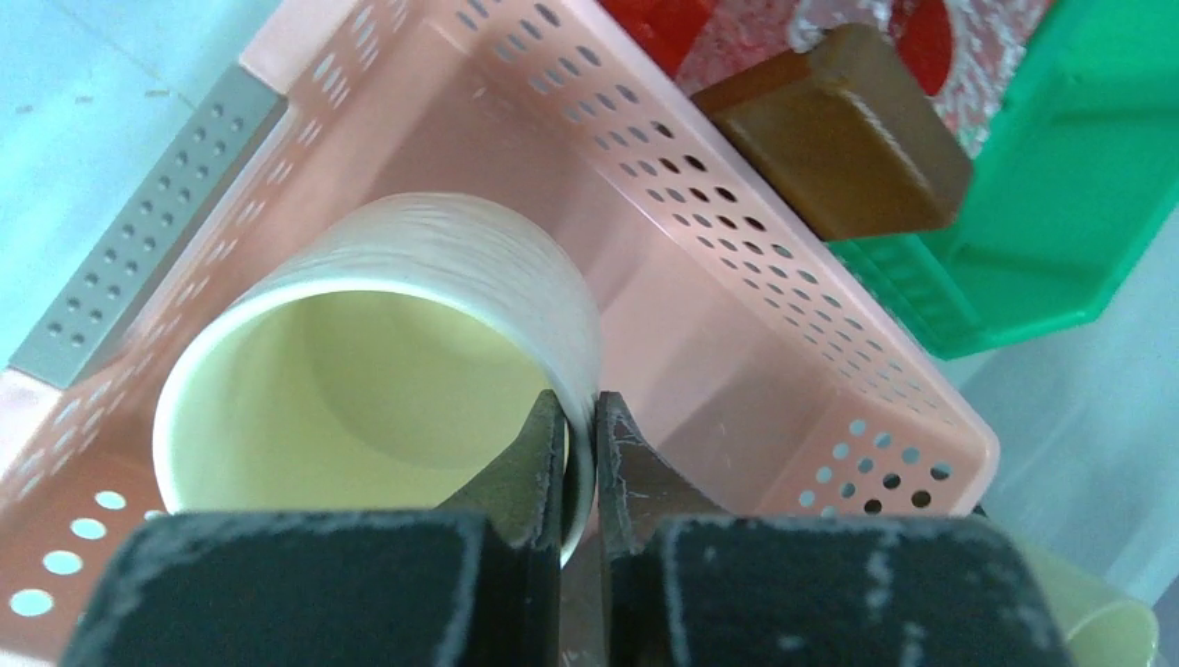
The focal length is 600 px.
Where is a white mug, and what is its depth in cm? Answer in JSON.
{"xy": [353, 388], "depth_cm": 16.7}
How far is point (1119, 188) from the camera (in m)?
0.272
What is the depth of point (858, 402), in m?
0.304
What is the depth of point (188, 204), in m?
0.129
